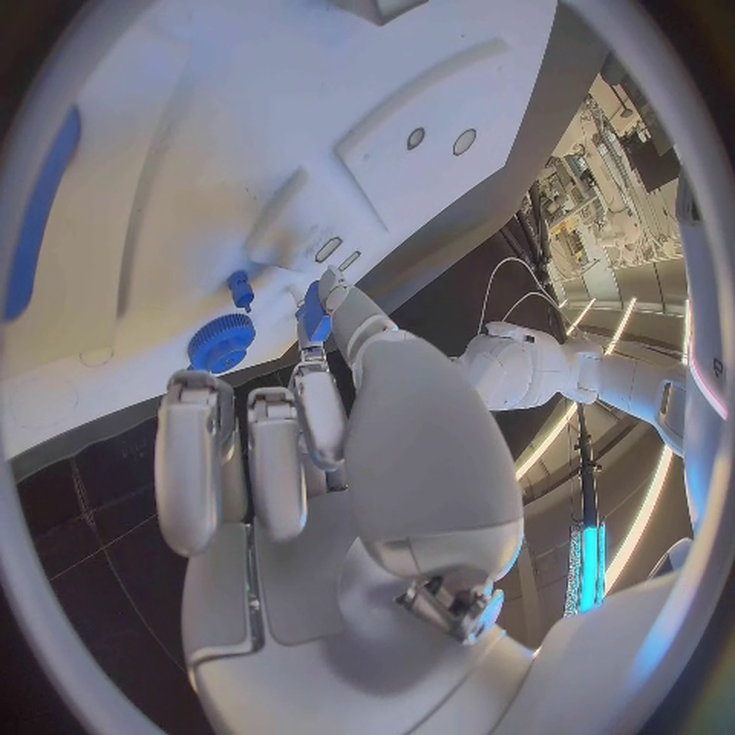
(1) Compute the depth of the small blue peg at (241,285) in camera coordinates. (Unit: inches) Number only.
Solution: 4.5
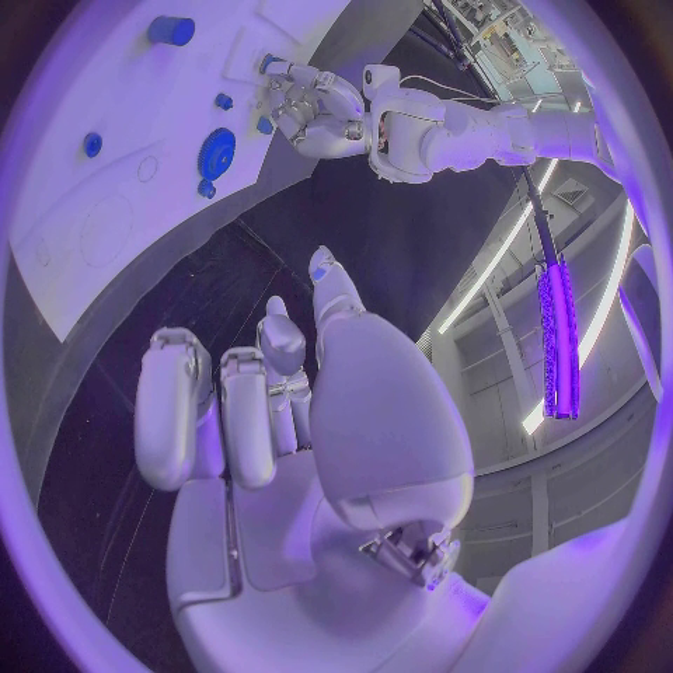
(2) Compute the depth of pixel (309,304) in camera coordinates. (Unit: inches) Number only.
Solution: 41.4
